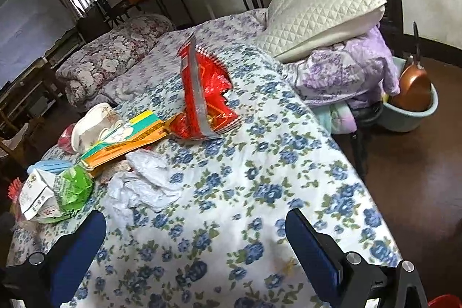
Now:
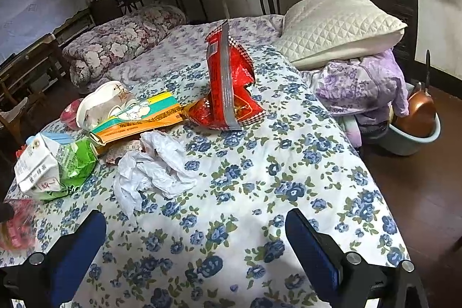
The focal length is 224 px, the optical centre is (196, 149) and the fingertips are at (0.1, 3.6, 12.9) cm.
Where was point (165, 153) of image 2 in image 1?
[146, 171]
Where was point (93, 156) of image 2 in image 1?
[88, 180]
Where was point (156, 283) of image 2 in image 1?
[151, 289]
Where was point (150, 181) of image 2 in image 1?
[138, 198]
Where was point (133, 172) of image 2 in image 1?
[121, 192]
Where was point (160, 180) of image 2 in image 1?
[147, 196]
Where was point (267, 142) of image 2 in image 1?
[245, 147]
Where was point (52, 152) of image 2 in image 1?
[49, 184]
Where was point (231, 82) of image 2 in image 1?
[204, 93]
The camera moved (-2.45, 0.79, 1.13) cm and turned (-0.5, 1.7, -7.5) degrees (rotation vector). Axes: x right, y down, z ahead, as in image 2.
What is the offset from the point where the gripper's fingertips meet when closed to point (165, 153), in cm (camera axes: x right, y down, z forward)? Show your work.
Match in image 1: (146, 171)
Lens distortion: small
With the camera's turn undone = (146, 171) rotated by (0.5, -1.7, 7.5) degrees = (137, 162)
Disparity in x = 137 - 165 = -28 px
Pixels from centre = 137 - 196 = -59 px
Depth = (focal length × move right - pixels from centre × move ahead) / disparity = (224 × (-2.45) - (-59) × 1.13) / (-28) = (-548.8 - (-66.67)) / (-28) = -482.13 / (-28) = 17.2 cm
Right of the camera = (x - centre x) × depth / focal length = (165 - 196) × 17.2 / 224 = -2.4 cm
Down from the camera = (y - centre y) × depth / focal length = (153 - 149) × 17.2 / 224 = 0.3 cm
Offset = (right, down, depth) - fingertips = (-2.4, 0.3, 17.2) - (0.1, 3.6, 12.9) = (-2.5, -3.3, 4.3) cm
Between the fingers? no
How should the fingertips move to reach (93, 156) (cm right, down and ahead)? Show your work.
Match in image 1: (88, 180)
Lens distortion: too large to triangulate
Depth by eye ≈ 23.6 cm
Right of the camera ≈ -11.8 cm
Down from the camera ≈ 0.8 cm
Offset = (right, down, depth) - fingertips = (-11.8, 0.8, 23.6) - (0.1, 3.6, 12.9) = (-11.9, -2.8, 10.7) cm
Between the fingers? no
